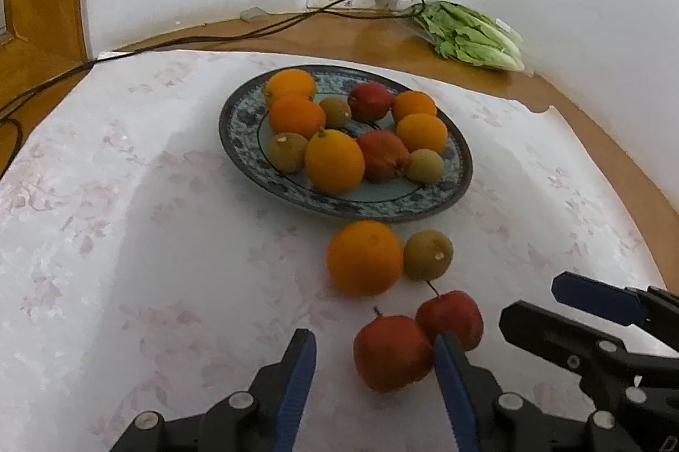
If air were blown at the red apple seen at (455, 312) from the outside inward toward the photo's middle, which way would the red apple be pushed, right or left? Answer: Left
Were the red apple exchanged with an item placed at the very middle of the picture, in which direction, right or left, would the red apple be carried? Answer: Left
Scanning the photo from its left edge to its right, does the centre come before or after the pale floral cloth seen at (129, 276)? Answer: After
